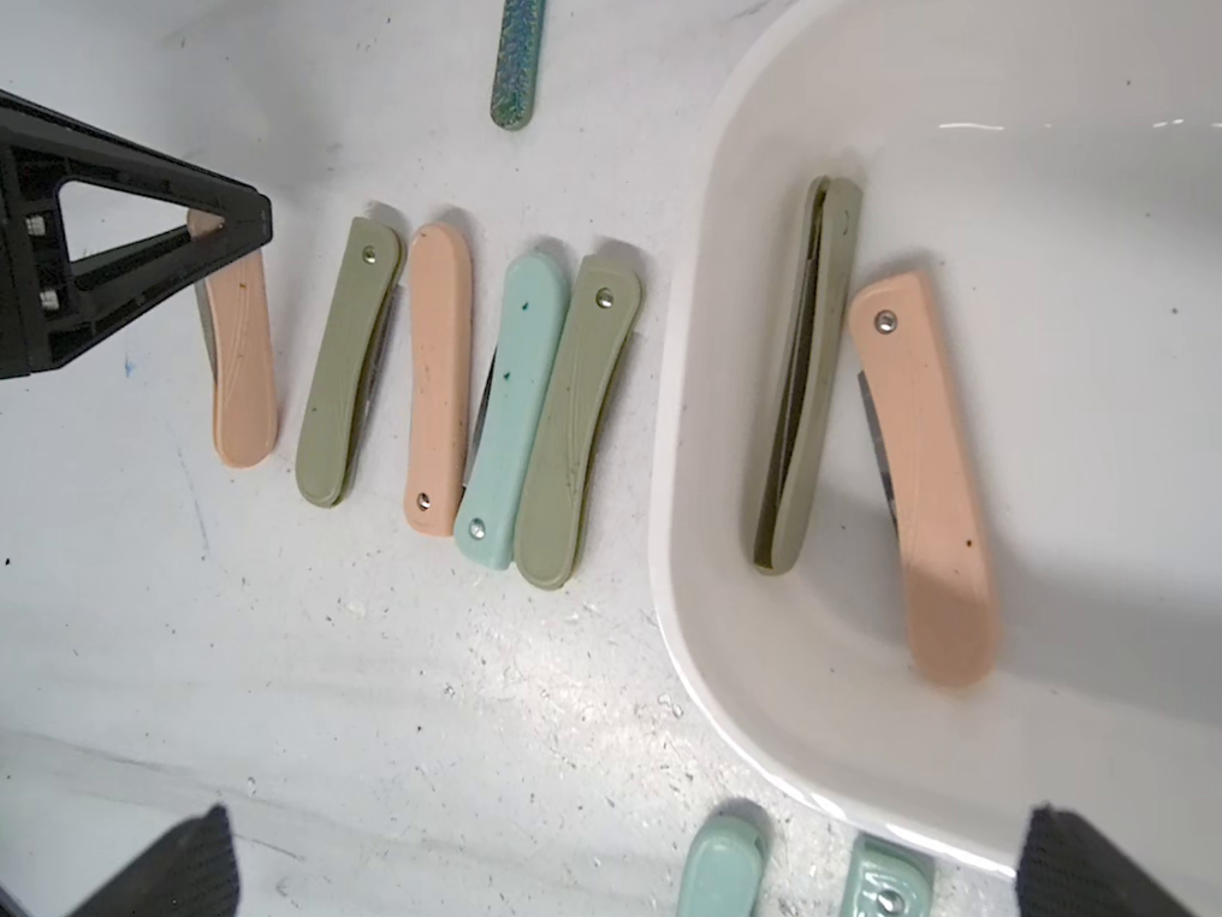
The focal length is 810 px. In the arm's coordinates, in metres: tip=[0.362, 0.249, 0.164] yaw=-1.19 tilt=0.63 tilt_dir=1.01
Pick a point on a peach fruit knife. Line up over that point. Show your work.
Peach fruit knife: pixel (245, 372)
Where the gripper would land: (833, 614)
Offset right in the picture ~ -0.224 m
Offset up in the picture ~ 0.068 m
Picture right, in the arm's axes = (cos(yaw), sin(yaw)) = (cos(-1.19), sin(-1.19)) = (0.372, -0.928)
Picture up, in the arm's axes = (-sin(yaw), cos(yaw)) = (0.928, 0.372)
Move = offset right * picture right + offset up * picture up = -0.224 * (0.372, -0.928) + 0.068 * (0.928, 0.372) = (-0.020, 0.233) m
New position = tip + move = (0.362, 0.249) + (-0.020, 0.233) = (0.342, 0.482) m
Distance to move = sqrt((-0.020)**2 + 0.233**2) = 0.234 m
Lined up to begin with (within 0.02 m)? 0.234 >= 0.02, so no
